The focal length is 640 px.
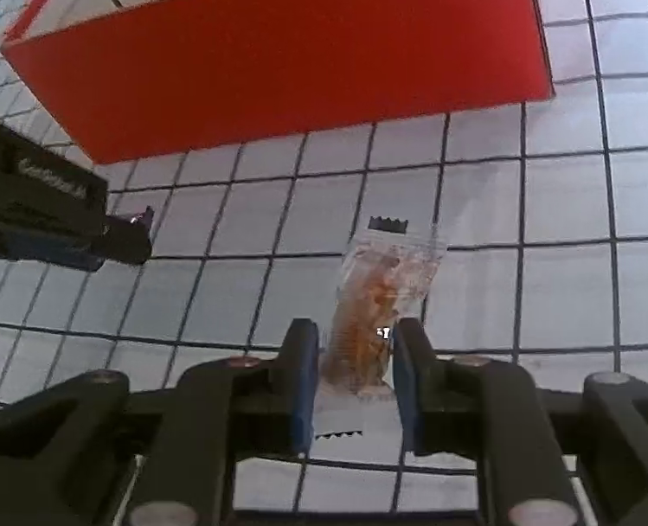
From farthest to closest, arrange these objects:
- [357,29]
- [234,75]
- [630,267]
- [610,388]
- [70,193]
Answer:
[234,75] → [357,29] → [630,267] → [70,193] → [610,388]

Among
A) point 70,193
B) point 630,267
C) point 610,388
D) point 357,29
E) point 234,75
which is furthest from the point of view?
point 234,75

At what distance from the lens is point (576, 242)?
0.817ft

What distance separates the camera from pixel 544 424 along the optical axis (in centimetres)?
7.7

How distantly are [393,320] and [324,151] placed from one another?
19.9 cm

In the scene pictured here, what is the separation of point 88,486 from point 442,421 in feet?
0.167

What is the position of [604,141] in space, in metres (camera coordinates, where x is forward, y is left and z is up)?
(0.268, -0.127, 0.053)

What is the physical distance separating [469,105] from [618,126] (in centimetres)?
7.5

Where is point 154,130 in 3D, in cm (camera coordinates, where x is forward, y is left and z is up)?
(35.4, 9.7, 7.4)

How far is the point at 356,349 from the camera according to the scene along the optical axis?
14.2cm

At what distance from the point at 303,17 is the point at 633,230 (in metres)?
0.167

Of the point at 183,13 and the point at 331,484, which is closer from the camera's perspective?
the point at 331,484

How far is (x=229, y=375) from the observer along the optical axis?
95 millimetres

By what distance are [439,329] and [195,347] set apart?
0.368 ft

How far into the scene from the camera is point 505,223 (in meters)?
0.267

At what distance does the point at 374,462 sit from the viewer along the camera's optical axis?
0.765 feet

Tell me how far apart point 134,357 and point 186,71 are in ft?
0.469

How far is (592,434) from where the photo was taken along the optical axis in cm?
8.3

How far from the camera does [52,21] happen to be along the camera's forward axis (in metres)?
0.348

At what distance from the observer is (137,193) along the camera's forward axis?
0.368m

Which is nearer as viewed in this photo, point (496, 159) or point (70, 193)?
point (70, 193)

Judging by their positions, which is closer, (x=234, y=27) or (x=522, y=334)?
(x=522, y=334)

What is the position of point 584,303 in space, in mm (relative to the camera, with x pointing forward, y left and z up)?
(234, -100, -17)
